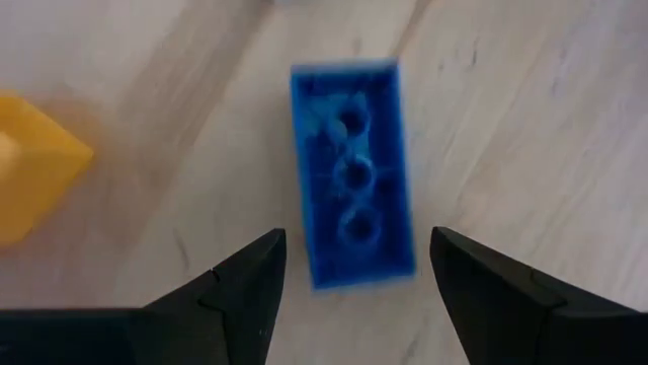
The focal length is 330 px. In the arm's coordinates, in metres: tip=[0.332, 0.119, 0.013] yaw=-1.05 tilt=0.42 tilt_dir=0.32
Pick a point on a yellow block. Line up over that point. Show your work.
Yellow block: pixel (30, 172)
Going straight down, the gripper lands at: (357, 239)
Error right in the picture ≈ -0.091 m
Error up in the picture ≈ 0.021 m
Picture right, in the arm's axes = (cos(yaw), sin(yaw)) = (cos(-1.05), sin(-1.05)) = (0.498, -0.867)
Picture up, in the arm's axes = (-sin(yaw), cos(yaw)) = (0.867, 0.498)
Move = error right × picture right + error up × picture up = -0.091 × (0.498, -0.867) + 0.021 × (0.867, 0.498) = (-0.027, 0.089) m
Target = tip + move = (0.332, 0.119) + (-0.027, 0.089) = (0.305, 0.208) m
Length of the move = √((-0.027)² + 0.089²) = 0.093 m
Already lined up (within 0.02 m)? 0.093 ≥ 0.02, so no
